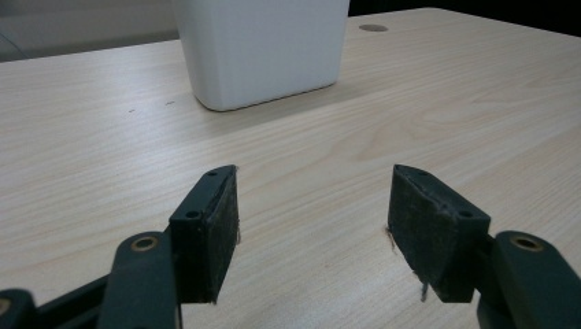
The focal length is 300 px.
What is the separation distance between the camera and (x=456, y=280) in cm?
7.1

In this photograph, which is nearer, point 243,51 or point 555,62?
point 243,51

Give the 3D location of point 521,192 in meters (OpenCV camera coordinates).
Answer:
(0.146, 0.018, 0.186)

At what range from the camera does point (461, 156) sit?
21.5cm

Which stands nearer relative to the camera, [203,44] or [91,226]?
[91,226]

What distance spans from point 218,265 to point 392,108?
0.236 metres

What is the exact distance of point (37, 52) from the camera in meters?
1.243

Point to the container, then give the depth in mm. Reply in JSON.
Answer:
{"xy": [263, 48], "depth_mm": 239}

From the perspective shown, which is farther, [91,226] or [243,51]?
[243,51]

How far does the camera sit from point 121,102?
0.894 ft

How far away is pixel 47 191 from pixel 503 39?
1.940 feet

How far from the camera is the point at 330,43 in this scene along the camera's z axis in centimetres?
27.1

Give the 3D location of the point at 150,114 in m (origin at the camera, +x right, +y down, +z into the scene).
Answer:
(-0.121, -0.043, 0.255)

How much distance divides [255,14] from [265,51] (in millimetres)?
30

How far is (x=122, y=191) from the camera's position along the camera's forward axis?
179 millimetres

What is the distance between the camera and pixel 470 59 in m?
0.382

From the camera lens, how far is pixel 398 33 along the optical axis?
0.475 metres

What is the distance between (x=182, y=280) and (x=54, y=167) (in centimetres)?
18.2
